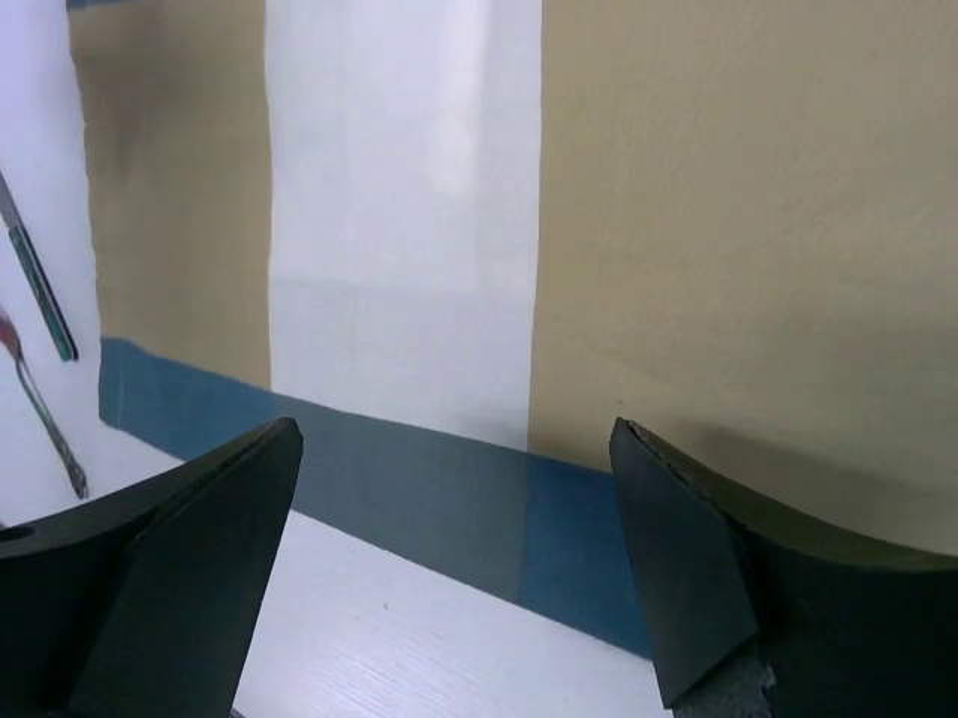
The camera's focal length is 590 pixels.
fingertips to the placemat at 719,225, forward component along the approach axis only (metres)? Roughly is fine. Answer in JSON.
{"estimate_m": 0.06}
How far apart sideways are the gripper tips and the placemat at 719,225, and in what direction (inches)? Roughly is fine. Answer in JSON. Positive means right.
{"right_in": 3}
